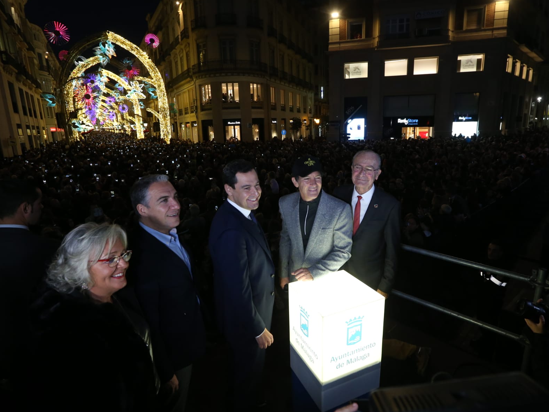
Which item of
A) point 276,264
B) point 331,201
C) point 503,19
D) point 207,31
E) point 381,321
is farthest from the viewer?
point 207,31

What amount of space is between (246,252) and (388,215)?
1699mm

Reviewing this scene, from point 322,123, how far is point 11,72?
139ft

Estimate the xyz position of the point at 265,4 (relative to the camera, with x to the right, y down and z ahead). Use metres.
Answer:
(-1.00, -23.82, 36.47)

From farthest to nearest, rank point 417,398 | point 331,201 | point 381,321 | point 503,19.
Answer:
1. point 503,19
2. point 331,201
3. point 381,321
4. point 417,398

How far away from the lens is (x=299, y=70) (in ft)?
158

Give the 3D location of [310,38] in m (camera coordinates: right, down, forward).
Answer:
(6.07, -28.03, 51.73)

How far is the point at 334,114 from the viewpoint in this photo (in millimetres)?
33444

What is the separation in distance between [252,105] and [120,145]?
16.2 meters

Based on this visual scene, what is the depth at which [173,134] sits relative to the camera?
52.0m

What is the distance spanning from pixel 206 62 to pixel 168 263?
37439mm

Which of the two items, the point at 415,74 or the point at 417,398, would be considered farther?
the point at 415,74

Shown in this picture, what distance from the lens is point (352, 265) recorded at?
12.0 feet

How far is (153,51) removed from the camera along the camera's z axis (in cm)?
5848

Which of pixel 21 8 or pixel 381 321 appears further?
pixel 21 8

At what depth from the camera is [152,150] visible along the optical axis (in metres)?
20.1

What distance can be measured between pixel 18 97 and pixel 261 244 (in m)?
38.2

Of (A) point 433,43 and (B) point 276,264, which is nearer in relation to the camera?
(B) point 276,264

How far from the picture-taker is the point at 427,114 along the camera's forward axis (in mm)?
31324

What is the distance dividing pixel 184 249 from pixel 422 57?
3457cm

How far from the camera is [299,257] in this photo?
3.33 m

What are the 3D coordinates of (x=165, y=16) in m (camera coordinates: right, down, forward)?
(-16.90, -29.31, 48.26)

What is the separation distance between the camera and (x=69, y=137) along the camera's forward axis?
25.6 m
